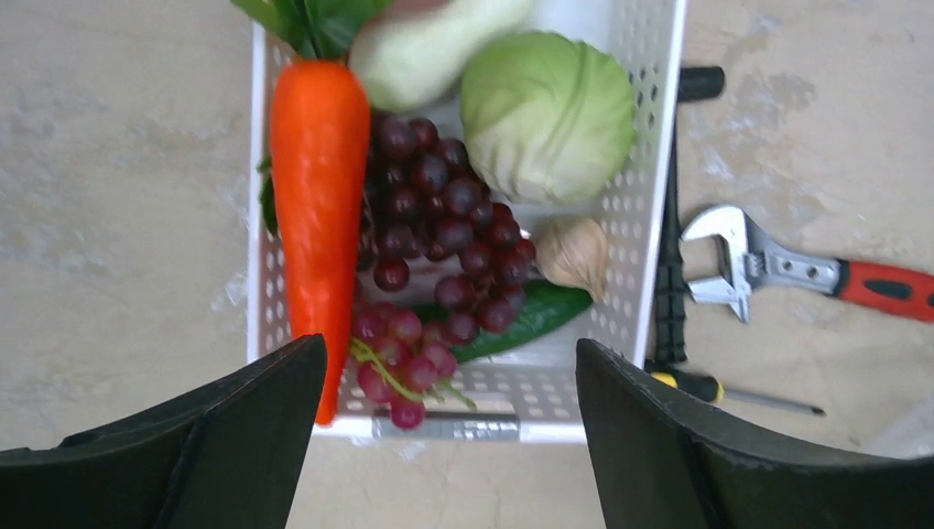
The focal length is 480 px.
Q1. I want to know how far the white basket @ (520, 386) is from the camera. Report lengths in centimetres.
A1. 30.4 centimetres

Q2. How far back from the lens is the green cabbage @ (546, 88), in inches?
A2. 9.0 inches

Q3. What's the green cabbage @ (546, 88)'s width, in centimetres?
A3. 9.0 centimetres

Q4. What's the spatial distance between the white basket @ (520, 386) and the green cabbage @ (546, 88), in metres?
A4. 0.179 metres

